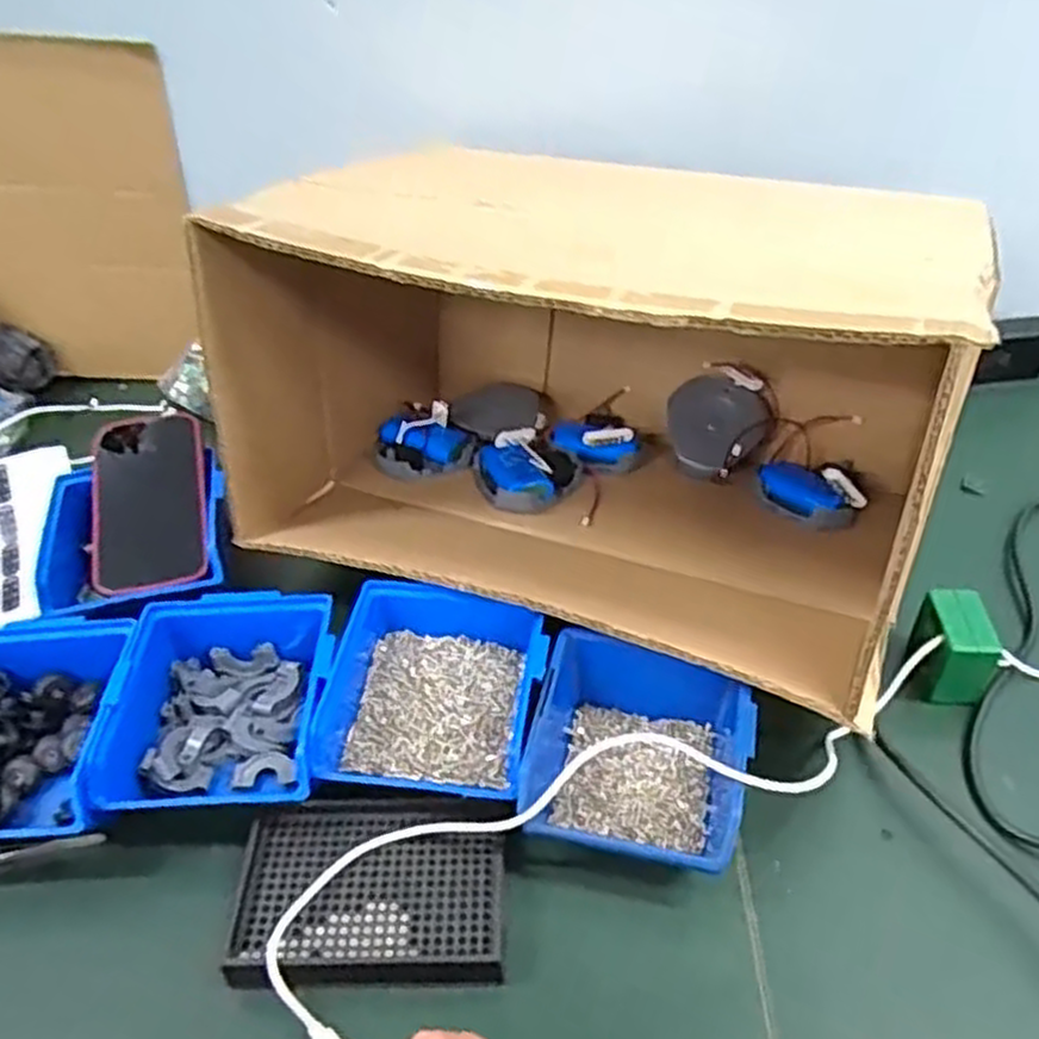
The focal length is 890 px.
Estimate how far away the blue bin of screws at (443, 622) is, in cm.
52.9
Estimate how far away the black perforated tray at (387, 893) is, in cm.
45.7
